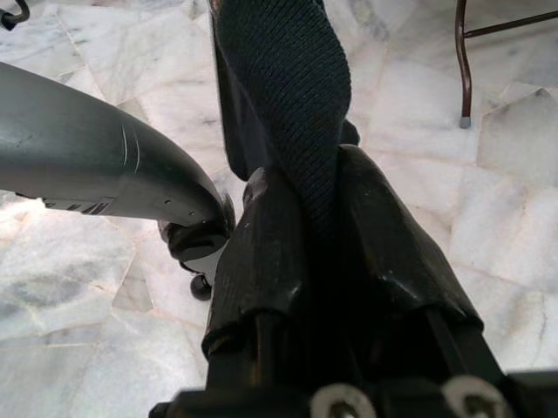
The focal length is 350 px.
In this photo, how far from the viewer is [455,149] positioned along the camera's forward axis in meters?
0.88

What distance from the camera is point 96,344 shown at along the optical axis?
30.06 inches

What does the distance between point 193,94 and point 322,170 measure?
3.460ft

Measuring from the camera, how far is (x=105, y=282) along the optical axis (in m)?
0.82

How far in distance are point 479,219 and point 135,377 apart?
2.705ft

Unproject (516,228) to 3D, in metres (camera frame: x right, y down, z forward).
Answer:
(0.527, 0.050, 0.775)

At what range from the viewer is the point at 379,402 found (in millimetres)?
61

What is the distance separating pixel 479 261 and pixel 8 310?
1.07m

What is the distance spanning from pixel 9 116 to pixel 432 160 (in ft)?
2.82

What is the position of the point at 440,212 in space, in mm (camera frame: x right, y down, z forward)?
(376, 14, 814)

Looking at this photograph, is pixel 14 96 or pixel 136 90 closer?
pixel 14 96

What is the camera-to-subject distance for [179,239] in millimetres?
396

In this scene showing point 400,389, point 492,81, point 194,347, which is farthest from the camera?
point 492,81

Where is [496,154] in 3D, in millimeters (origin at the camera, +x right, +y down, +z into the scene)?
(535, -127, 860)

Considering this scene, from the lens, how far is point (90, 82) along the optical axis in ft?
3.63

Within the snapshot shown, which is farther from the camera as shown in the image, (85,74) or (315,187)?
(85,74)

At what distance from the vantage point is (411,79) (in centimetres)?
98.7

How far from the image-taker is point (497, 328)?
2.253 ft

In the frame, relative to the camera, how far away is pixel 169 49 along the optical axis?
3.746 feet

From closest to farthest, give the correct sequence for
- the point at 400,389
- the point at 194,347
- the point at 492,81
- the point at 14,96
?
the point at 400,389 → the point at 14,96 → the point at 194,347 → the point at 492,81

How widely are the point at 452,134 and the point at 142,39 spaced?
102.2 cm

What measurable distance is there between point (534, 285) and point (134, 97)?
113.1 centimetres
